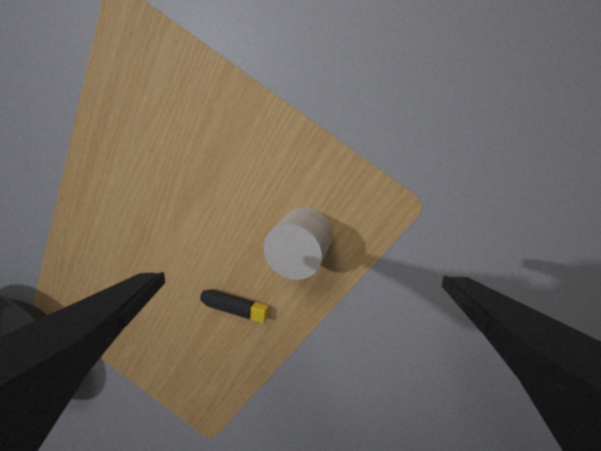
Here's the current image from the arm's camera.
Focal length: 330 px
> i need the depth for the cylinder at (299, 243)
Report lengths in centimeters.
17.3 cm
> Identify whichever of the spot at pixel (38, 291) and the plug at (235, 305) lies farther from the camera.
the spot at pixel (38, 291)
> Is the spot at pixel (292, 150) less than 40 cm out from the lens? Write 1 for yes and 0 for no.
1
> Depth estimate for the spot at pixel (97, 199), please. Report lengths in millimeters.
244 mm
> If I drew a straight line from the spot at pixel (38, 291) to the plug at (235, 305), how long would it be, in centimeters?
21.5 cm
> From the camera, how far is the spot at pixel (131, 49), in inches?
7.6 in
